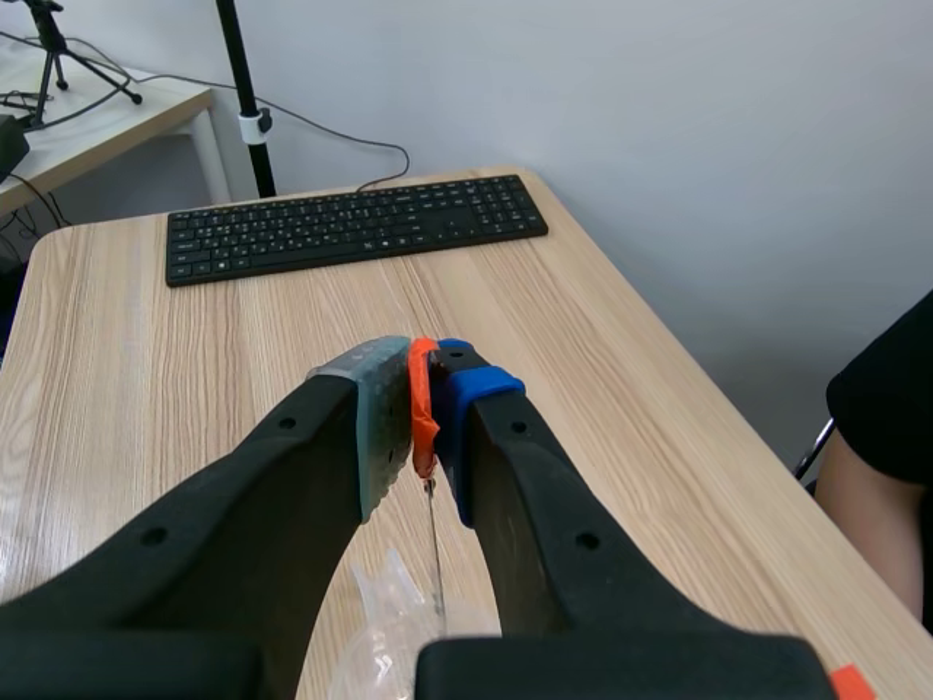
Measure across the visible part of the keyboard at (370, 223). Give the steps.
True span ≈ 41.4 cm
Endpoints: (167, 250), (534, 203)
Apparent span = √((534 - 167)² + (250 - 203)²) = 370 px
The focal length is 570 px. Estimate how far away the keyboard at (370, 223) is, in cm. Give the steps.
Distance from the camera = focal length · true span / apparent span = 570 · 41.4 / 370 = 63.8 cm
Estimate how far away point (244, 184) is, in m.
1.033
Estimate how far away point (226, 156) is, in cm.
99.5
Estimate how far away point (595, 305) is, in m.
0.593
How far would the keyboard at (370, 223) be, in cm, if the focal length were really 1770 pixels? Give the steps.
Distance from the camera = focal length · true span / apparent span = 1770 · 41.4 / 370 = 198.0 cm
